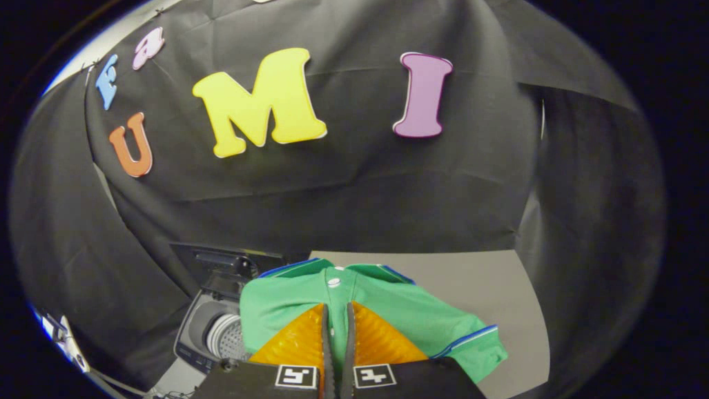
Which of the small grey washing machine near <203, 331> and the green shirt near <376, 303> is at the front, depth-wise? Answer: green shirt
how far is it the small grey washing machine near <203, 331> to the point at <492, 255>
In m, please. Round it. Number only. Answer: 0.75
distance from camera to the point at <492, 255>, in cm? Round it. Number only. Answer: 31
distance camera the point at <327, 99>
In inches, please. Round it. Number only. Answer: 21
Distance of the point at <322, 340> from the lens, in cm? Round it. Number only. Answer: 9
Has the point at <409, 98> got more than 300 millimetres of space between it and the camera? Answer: Yes.
